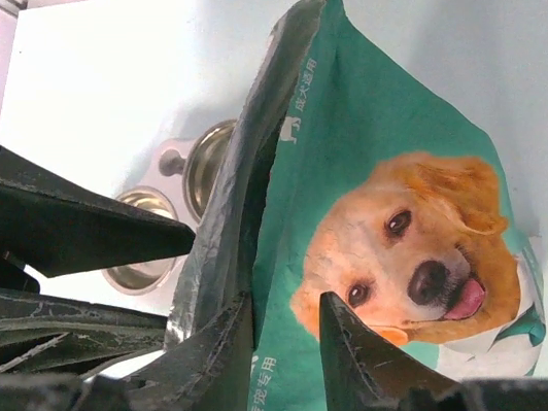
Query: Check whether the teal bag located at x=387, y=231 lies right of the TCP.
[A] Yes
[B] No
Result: [A]
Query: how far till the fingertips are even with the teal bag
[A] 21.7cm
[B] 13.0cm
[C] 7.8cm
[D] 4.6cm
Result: [D]
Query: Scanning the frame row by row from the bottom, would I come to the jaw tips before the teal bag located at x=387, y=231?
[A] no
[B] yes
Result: [B]
